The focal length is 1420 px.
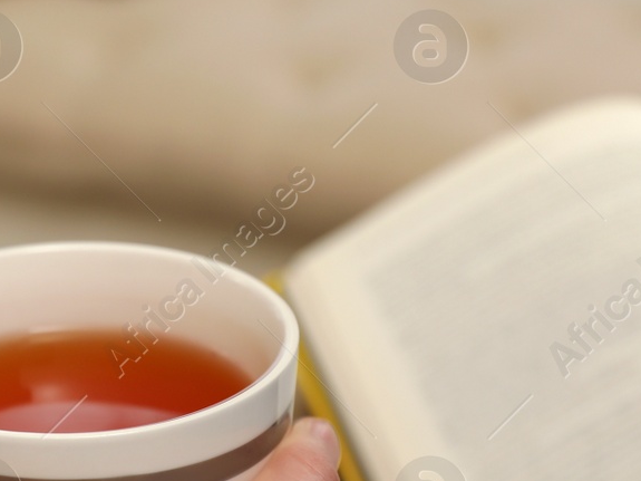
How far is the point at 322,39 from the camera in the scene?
128 centimetres

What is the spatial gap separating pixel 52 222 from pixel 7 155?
77mm

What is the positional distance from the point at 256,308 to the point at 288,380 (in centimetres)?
2

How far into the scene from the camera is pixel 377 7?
136cm

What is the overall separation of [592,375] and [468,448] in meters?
0.06

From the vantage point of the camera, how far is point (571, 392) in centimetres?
63

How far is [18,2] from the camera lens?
1347 millimetres

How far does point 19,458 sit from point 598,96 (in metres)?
0.89

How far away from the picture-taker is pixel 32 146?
3.98 ft

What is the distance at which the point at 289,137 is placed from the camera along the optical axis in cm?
115

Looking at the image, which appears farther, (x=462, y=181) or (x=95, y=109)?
(x=95, y=109)

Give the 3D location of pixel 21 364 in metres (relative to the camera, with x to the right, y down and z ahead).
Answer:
(-0.08, 0.04, 0.40)

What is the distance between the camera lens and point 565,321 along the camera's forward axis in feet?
2.13

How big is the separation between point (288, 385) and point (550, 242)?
335 millimetres

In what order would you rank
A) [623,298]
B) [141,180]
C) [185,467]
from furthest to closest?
[141,180] > [623,298] > [185,467]

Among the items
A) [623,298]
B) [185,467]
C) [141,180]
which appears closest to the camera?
[185,467]

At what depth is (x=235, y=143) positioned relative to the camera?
1160mm

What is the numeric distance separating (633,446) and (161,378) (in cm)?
28

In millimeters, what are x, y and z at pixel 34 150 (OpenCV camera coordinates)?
(-248, -78, 1214)

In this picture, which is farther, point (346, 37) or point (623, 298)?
point (346, 37)

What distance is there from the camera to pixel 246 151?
3.79ft

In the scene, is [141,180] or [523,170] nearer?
[523,170]

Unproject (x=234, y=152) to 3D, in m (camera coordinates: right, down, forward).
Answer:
(-0.07, -0.07, 1.16)
